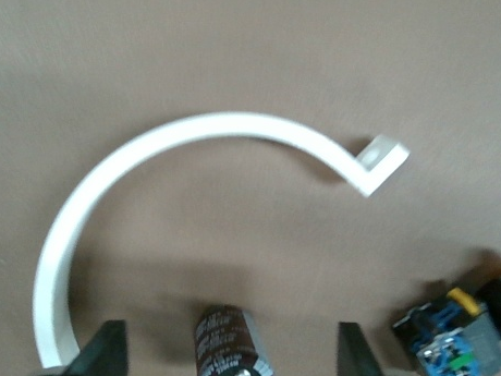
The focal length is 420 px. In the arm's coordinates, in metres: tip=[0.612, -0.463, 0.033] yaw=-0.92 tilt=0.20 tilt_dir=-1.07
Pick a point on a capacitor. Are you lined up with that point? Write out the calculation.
Capacitor: at (234, 370)
Where the gripper would land: (231, 351)
Gap right in the picture ~ -0.001 m
Gap up in the picture ~ 0.001 m
Picture right, in the arm's axes = (cos(yaw), sin(yaw)) = (cos(-0.92), sin(-0.92)) = (0.606, -0.796)
Picture up, in the arm's axes = (-sin(yaw), cos(yaw)) = (0.796, 0.606)
Move = gap right * picture right + gap up * picture up = -0.001 * (0.606, -0.796) + 0.001 * (0.796, 0.606) = (0.000, 0.001) m
New position = tip + move = (0.612, -0.463) + (0.000, 0.001) = (0.612, -0.462) m
Distance to move = sqrt(0.000**2 + 0.001**2) = 0.001 m
Lined up (within 0.02 m)? 0.001 < 0.02, so yes
